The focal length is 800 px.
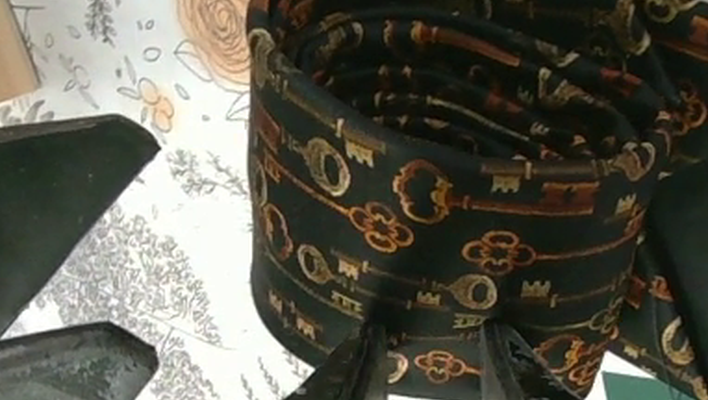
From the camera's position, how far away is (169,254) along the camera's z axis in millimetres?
298

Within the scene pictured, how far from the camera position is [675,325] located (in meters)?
0.156

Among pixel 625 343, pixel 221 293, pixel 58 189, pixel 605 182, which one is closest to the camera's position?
pixel 605 182

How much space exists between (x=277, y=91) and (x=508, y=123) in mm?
48

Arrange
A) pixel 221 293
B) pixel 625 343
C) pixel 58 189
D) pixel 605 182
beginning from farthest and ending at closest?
pixel 221 293
pixel 58 189
pixel 625 343
pixel 605 182

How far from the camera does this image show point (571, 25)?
149 mm

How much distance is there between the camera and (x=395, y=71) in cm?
15.8

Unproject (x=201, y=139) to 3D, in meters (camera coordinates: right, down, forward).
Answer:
(-0.046, -0.018, 0.255)

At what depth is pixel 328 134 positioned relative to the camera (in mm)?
124

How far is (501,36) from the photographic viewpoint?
0.150m

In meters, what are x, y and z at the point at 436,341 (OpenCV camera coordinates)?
(0.015, 0.025, 0.140)

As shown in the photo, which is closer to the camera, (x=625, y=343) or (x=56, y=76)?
(x=625, y=343)

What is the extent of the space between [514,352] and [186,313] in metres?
0.210

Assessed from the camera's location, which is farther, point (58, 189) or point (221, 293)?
point (221, 293)

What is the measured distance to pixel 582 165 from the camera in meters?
0.117

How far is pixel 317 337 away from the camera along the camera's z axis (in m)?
0.153

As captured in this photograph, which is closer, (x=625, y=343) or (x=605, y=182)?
(x=605, y=182)

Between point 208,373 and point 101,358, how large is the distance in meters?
0.190

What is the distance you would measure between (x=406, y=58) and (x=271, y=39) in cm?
3.3

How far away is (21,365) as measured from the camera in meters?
0.130

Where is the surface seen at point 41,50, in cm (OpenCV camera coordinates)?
(-10.8, -5.2, 29.6)

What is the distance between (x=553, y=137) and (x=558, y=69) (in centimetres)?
1.3

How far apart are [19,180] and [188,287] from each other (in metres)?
0.108
